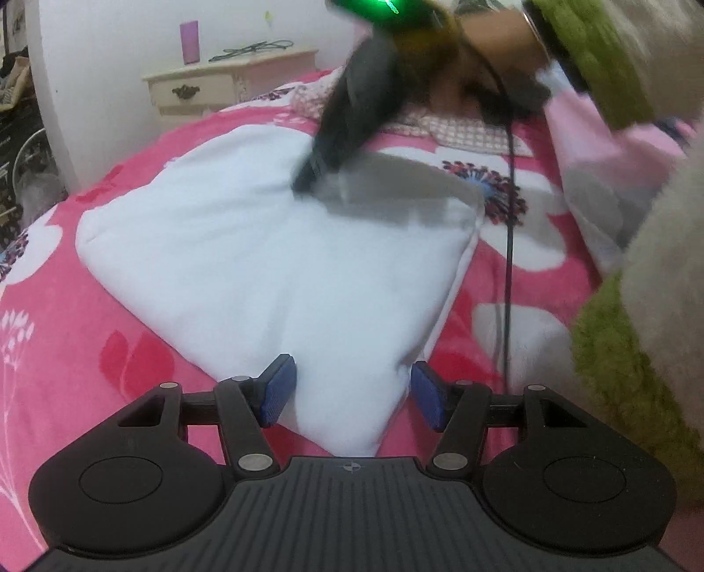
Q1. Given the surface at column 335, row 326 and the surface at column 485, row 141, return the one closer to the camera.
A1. the surface at column 335, row 326

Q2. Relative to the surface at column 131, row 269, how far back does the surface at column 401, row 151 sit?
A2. 0.193 m

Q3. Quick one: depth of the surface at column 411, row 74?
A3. 0.165 m

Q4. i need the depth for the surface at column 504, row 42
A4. 0.142 m

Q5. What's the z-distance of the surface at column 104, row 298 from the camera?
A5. 0.205 m

